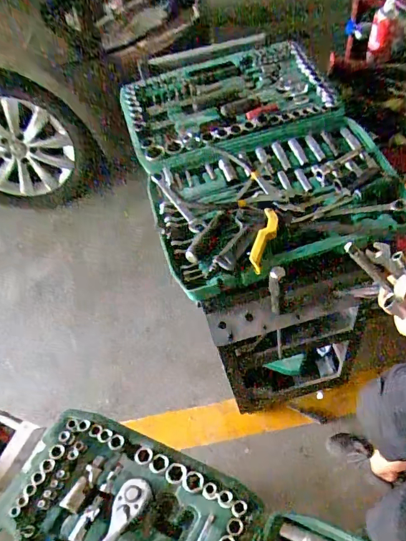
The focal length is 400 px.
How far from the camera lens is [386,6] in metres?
1.099

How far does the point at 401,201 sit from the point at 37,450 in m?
0.723

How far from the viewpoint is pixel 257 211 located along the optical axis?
2.475ft

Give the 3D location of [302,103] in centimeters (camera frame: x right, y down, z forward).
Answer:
(23.0, -36.0, 96.3)

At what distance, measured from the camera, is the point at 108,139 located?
6.006ft

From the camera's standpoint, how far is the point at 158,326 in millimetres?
1721

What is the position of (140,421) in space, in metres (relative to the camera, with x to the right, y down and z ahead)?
(-0.224, 0.551, 1.415)

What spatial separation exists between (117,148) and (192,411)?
1153 mm

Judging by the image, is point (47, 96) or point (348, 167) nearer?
point (348, 167)

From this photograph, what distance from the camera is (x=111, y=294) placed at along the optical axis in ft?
5.680

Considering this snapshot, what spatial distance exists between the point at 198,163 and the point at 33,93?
1175mm

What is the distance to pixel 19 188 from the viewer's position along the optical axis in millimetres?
2192

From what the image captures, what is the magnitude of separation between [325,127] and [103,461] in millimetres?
785

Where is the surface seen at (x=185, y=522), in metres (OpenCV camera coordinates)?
(-0.024, 0.319, 0.463)

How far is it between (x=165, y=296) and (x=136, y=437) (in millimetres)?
1219

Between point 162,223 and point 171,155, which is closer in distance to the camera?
point 162,223

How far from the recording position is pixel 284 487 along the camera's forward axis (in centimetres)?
126.7

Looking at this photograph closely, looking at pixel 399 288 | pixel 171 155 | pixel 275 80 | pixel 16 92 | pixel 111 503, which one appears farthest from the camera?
pixel 16 92

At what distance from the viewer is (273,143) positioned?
89.1cm

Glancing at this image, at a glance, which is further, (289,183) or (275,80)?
(275,80)

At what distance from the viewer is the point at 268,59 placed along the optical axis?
3.533 ft

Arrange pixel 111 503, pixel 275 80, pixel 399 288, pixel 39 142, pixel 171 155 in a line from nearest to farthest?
pixel 399 288, pixel 111 503, pixel 171 155, pixel 275 80, pixel 39 142

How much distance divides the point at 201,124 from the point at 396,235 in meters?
0.496
